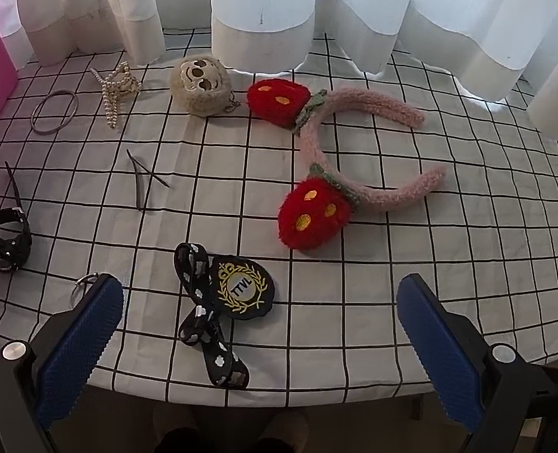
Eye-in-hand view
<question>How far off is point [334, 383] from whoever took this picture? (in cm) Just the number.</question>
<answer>25.9</answer>
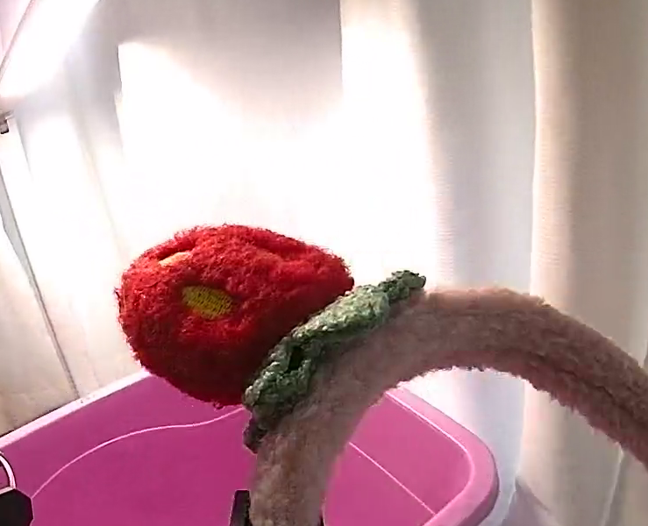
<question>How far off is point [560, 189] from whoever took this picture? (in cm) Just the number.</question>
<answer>20.3</answer>
